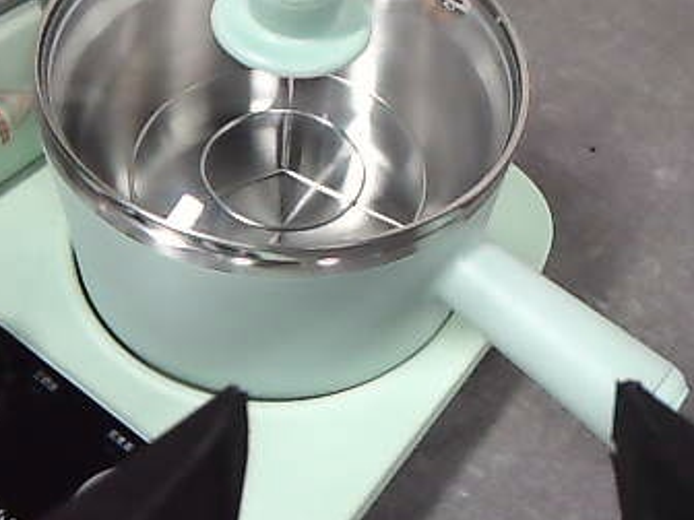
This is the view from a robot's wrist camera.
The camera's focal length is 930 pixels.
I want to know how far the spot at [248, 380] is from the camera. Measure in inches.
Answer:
12.6 inches
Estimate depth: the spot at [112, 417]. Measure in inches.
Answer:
12.6 inches
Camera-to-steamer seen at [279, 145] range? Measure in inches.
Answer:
13.0 inches
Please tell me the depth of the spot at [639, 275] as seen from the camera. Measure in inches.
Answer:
17.3 inches
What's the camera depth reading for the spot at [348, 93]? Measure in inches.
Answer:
12.9 inches
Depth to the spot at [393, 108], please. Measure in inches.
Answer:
13.0 inches
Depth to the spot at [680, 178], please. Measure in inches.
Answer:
18.8 inches
